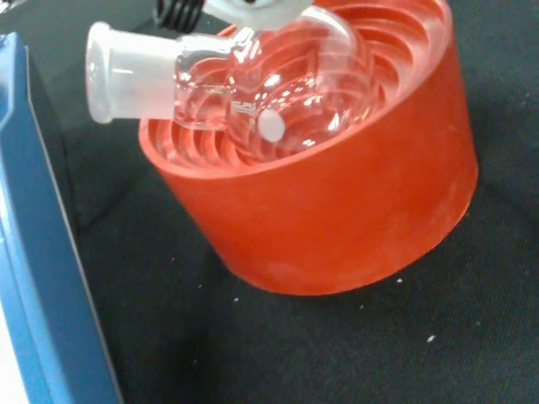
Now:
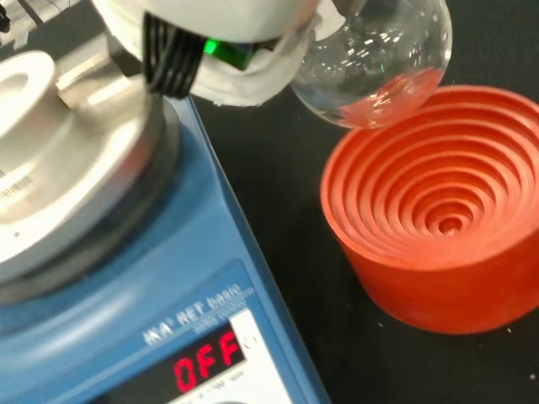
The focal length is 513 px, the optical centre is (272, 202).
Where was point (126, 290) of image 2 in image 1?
out of view
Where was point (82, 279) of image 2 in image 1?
out of view
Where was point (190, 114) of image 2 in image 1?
[8, 66]
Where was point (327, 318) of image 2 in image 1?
[168, 301]
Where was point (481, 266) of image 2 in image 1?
[334, 156]
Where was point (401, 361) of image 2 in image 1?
[258, 341]
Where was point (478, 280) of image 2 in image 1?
[338, 187]
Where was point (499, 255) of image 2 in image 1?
[357, 135]
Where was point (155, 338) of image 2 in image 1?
out of view
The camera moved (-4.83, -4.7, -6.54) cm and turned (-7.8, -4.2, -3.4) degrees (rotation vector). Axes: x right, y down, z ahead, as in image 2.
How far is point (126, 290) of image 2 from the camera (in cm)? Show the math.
In image 1: out of view, so can't triangulate
Depth by eye ≈ 21.5 cm
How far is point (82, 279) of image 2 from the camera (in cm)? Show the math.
In image 1: out of view, so can't triangulate
Depth by eye ≈ 23.0 cm
